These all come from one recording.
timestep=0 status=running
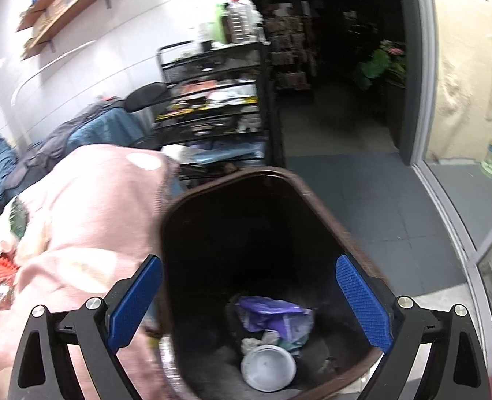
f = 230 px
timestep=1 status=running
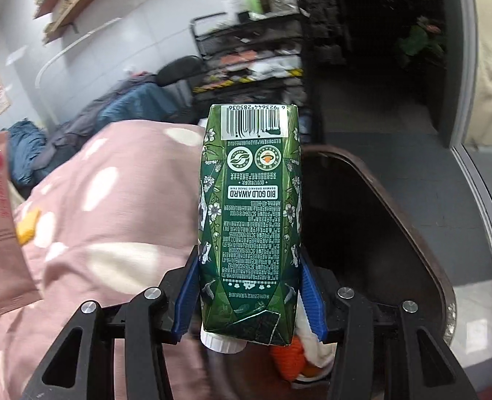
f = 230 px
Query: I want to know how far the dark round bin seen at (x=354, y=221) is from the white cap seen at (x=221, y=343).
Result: 258 millimetres
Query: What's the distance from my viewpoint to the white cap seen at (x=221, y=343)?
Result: 104 millimetres
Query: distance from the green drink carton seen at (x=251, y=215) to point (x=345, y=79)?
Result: 2604 millimetres
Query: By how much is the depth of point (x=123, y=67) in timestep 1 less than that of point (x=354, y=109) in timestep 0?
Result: 908 millimetres
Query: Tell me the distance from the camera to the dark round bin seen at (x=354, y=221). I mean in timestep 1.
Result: 294 millimetres
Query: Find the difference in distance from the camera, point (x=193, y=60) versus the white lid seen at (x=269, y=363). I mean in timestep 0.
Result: 287 millimetres
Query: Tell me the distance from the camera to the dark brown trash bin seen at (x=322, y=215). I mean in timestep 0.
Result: 247 millimetres
